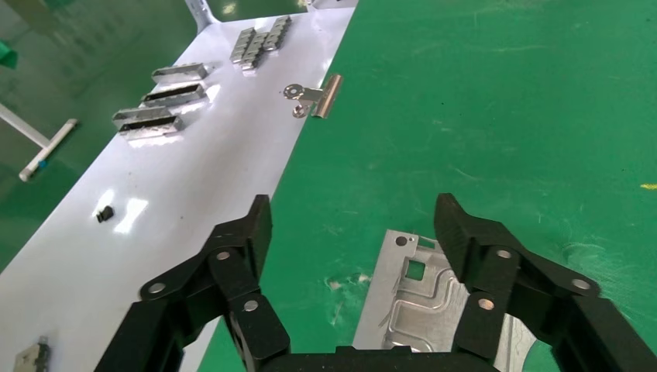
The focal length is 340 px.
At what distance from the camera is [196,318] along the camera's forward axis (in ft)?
0.348

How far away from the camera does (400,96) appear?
37.1 centimetres

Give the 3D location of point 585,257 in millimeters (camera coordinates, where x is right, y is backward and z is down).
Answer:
(177, -231, 47)

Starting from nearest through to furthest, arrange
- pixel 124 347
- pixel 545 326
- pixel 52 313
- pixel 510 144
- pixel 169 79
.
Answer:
pixel 124 347, pixel 545 326, pixel 510 144, pixel 52 313, pixel 169 79

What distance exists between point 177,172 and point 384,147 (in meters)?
0.390

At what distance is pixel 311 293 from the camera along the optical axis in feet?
0.852

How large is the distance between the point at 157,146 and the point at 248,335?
0.622m

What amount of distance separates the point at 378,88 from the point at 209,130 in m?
0.352

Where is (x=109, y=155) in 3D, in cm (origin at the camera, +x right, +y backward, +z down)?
(-42.2, -64.3, -6.7)

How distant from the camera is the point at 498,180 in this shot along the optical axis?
282 millimetres

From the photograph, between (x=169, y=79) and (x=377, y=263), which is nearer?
(x=377, y=263)

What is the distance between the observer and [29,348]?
446 millimetres

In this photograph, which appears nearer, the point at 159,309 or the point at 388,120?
the point at 159,309

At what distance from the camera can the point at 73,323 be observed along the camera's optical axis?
45.3 centimetres

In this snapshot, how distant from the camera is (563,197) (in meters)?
0.261

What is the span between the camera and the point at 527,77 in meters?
0.347

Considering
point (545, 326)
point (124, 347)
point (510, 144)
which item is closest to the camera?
point (124, 347)

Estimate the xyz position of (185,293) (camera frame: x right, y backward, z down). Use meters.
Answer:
(-0.043, -0.101, 0.031)

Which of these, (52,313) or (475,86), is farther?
(52,313)

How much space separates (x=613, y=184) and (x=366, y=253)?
19.8 centimetres

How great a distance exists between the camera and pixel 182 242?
1.570 ft

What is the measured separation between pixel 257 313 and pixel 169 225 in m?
0.469

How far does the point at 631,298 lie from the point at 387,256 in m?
0.154
